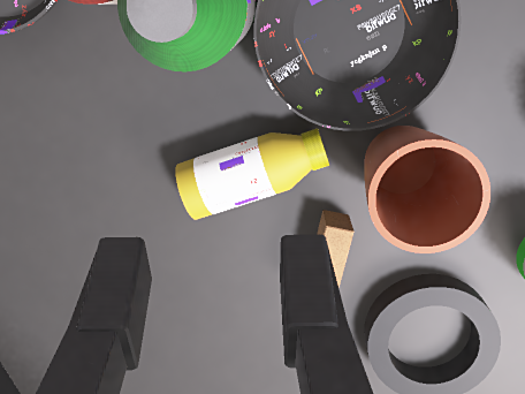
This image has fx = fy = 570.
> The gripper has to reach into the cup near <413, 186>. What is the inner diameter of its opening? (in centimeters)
About 6.9 centimetres
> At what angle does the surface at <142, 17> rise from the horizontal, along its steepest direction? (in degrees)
About 0 deg
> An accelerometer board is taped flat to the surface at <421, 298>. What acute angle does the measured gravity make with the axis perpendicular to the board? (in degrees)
About 0 deg
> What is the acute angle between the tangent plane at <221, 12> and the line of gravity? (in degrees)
About 30 deg
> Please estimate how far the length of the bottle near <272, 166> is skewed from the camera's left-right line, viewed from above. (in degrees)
About 19 deg
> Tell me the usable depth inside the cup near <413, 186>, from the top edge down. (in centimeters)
About 8.4 centimetres
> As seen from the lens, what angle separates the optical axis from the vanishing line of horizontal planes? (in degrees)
About 71 deg
